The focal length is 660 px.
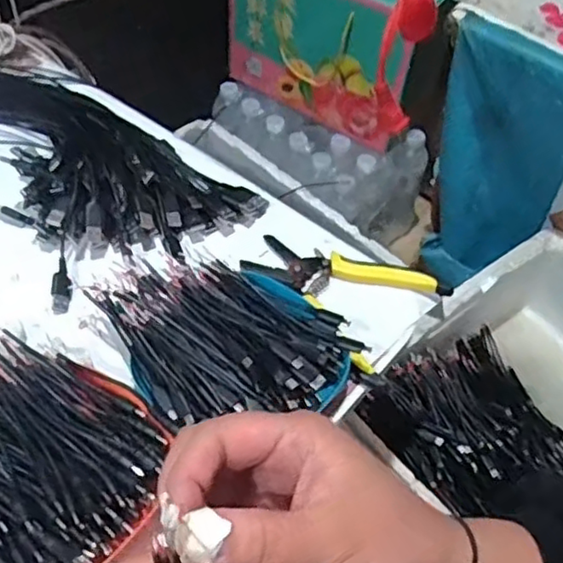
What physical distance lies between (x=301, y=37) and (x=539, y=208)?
438 mm

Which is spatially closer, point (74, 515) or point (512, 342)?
point (74, 515)

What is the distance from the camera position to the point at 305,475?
0.260 meters

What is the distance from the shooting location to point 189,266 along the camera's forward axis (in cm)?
50.1

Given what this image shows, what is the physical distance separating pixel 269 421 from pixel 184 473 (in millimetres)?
40

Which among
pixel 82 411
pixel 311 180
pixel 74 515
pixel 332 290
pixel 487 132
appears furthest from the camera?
pixel 311 180

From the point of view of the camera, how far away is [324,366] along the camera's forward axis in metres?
0.459

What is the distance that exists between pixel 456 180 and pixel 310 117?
0.301m

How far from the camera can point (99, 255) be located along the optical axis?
0.561 meters

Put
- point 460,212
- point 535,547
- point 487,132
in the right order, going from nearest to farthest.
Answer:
point 535,547, point 487,132, point 460,212

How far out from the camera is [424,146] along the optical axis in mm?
1102

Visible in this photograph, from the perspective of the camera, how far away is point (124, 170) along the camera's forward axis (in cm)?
56.4

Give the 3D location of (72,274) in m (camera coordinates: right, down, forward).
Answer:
(-0.174, -0.005, 0.545)

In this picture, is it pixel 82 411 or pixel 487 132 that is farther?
pixel 487 132

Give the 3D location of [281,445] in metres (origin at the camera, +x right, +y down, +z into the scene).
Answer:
(0.000, 0.066, 0.262)

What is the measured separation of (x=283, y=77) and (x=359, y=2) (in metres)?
0.203

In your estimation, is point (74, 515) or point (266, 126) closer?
point (74, 515)

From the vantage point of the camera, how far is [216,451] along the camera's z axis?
0.829ft

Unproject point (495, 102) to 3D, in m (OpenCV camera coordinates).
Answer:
(0.257, -0.214, 0.807)

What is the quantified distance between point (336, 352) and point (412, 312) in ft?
0.326

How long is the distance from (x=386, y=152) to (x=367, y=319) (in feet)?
2.001

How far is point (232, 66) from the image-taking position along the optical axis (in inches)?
44.97

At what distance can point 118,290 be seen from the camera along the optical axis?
47.1cm
